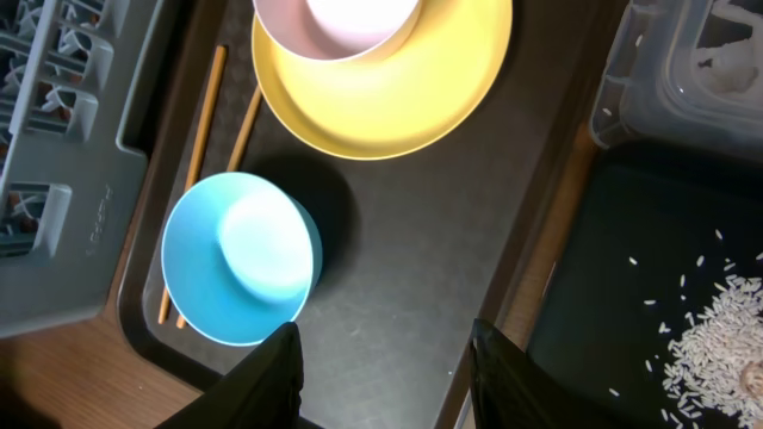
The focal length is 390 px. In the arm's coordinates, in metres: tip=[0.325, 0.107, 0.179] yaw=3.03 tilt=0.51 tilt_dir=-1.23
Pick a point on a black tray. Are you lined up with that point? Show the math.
Black tray: at (425, 215)
Spot straight below the gripper: (441, 267)
Gap right in the picture ≈ -0.012 m
Gap up in the picture ≈ 0.037 m
Picture right, in the arm's axes = (cos(yaw), sin(yaw)) = (cos(3.03), sin(3.03)) = (-0.994, 0.111)
Picture up, in the arm's axes = (-sin(yaw), cos(yaw)) = (-0.111, -0.994)
Move = gap right × picture right + gap up × picture up = -0.012 × (-0.994, 0.111) + 0.037 × (-0.111, -0.994) = (0.008, -0.038) m
Target = tip + move = (0.325, 0.107) + (0.008, -0.038) = (0.333, 0.069) m
Distance to move = √(0.008² + (-0.038)²) = 0.039 m
Lined up (within 0.02 m)? 0.039 ≥ 0.02, so no
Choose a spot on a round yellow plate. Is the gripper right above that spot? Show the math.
Round yellow plate: at (364, 107)
Spot straight below the gripper: (441, 267)
Gap right in the picture ≈ -0.056 m
Gap up in the picture ≈ 0.116 m
Picture right, in the arm's axes = (cos(yaw), sin(yaw)) = (cos(3.03), sin(3.03)) = (-0.994, 0.111)
Picture up, in the arm's axes = (-sin(yaw), cos(yaw)) = (-0.111, -0.994)
Move = gap right × picture right + gap up × picture up = -0.056 × (-0.994, 0.111) + 0.116 × (-0.111, -0.994) = (0.043, -0.122) m
Target = tip + move = (0.325, 0.107) + (0.043, -0.122) = (0.368, -0.015) m
Distance to move = √(0.043² + (-0.122)²) = 0.129 m
Lined up (within 0.02 m)? 0.129 ≥ 0.02, so no
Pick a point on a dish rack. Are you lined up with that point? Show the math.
Dish rack: at (80, 45)
Spot straight below the gripper: (441, 267)
Gap right in the picture ≈ -0.242 m
Gap up in the picture ≈ 0.153 m
Picture right, in the arm's axes = (cos(yaw), sin(yaw)) = (cos(3.03), sin(3.03)) = (-0.994, 0.111)
Picture up, in the arm's axes = (-sin(yaw), cos(yaw)) = (-0.111, -0.994)
Move = gap right × picture right + gap up × picture up = -0.242 × (-0.994, 0.111) + 0.153 × (-0.111, -0.994) = (0.224, -0.179) m
Target = tip + move = (0.325, 0.107) + (0.224, -0.179) = (0.549, -0.072) m
Distance to move = √(0.224² + (-0.179)²) = 0.287 m
Lined up (within 0.02 m)? 0.287 ≥ 0.02, so no
